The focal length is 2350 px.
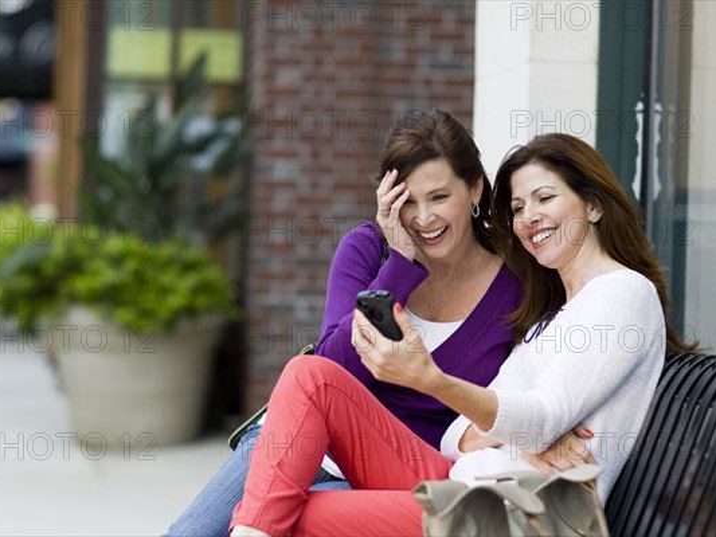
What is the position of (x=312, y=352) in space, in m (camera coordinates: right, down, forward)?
(-0.13, 0.24, 6.67)

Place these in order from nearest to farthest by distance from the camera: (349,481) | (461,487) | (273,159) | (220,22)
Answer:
1. (461,487)
2. (349,481)
3. (273,159)
4. (220,22)

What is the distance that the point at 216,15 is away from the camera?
1550 cm

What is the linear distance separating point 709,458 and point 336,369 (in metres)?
1.17

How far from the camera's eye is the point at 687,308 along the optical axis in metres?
7.81

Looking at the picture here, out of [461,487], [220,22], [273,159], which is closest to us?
[461,487]

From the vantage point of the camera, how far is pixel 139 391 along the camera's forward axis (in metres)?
12.9

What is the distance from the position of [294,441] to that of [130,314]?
7.17 m

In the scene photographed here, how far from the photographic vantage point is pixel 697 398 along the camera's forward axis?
5.03 meters

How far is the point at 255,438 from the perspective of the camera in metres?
6.47

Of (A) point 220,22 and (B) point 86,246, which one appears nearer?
(B) point 86,246

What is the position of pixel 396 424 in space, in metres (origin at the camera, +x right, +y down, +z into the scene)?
(0.10, 0.38, 5.77)

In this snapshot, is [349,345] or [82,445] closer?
[349,345]

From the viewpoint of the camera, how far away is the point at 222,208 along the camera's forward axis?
1390 centimetres

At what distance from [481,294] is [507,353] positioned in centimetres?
23

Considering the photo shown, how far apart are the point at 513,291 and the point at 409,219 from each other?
1.18ft

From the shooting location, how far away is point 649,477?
16.9 ft

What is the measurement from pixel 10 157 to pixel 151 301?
137 feet

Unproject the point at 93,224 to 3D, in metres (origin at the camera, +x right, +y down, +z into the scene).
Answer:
(-1.54, -0.25, 13.67)

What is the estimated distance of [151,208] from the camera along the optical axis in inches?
544

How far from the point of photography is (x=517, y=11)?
7.79 metres

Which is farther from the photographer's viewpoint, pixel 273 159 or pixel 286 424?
pixel 273 159

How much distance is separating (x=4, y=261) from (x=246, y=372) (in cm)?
162
